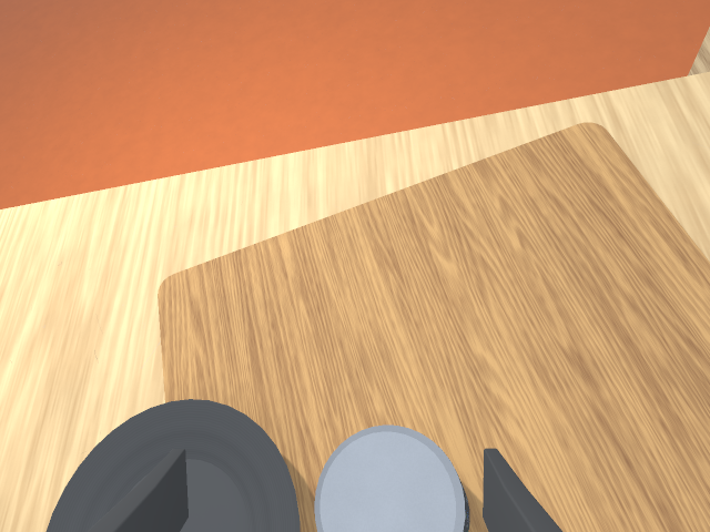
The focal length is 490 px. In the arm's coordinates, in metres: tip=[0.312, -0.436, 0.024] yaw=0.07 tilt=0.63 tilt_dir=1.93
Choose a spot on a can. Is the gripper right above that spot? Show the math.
Can: pixel (391, 486)
Going straight down, the gripper lands at: (383, 499)
Offset right in the picture: about 0.003 m
Offset up in the picture: about 0.006 m
Picture right, in the arm's axes = (cos(yaw), sin(yaw)) = (cos(0.07), sin(0.07)) = (0.998, 0.070)
Picture up, in the arm's axes = (-sin(yaw), cos(yaw)) = (-0.070, 0.998)
Move = offset right * picture right + offset up * picture up = 0.003 * (0.998, 0.070) + 0.006 * (-0.070, 0.998) = (0.003, 0.006) m
Target = tip + move = (0.312, -0.436) + (0.003, 0.006) = (0.315, -0.430) m
Distance to move = sqrt(0.003^2 + 0.006^2) = 0.007 m
Lined up (within 0.02 m)? 0.007 < 0.02, so yes
